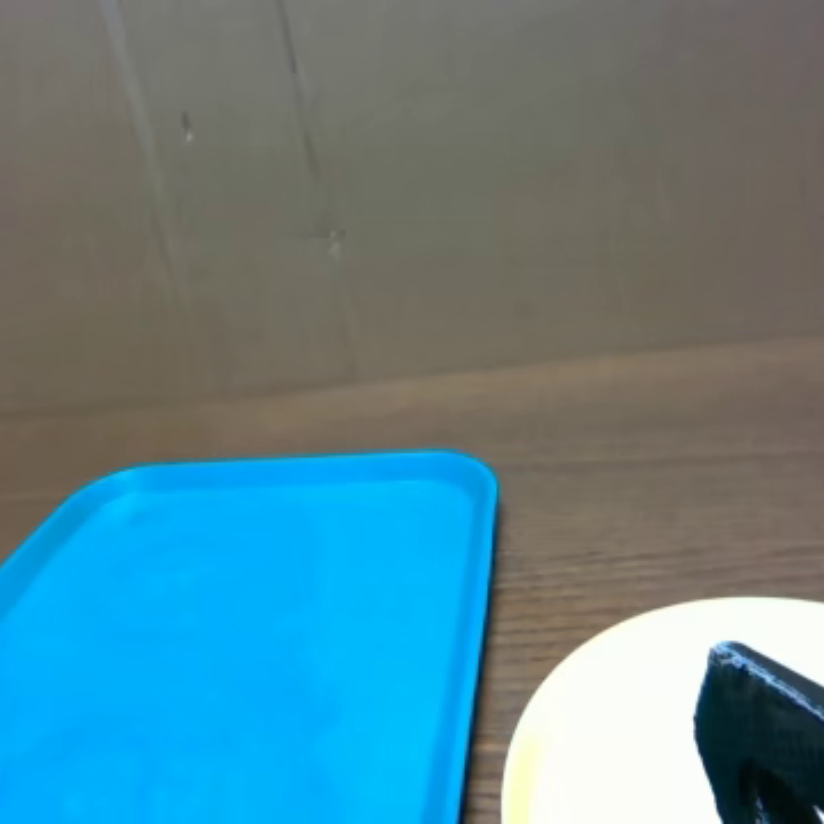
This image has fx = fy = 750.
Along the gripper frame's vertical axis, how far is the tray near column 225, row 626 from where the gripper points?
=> 19.3cm down
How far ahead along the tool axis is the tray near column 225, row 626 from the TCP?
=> 23.4cm
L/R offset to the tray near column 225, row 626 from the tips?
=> 6.1cm left
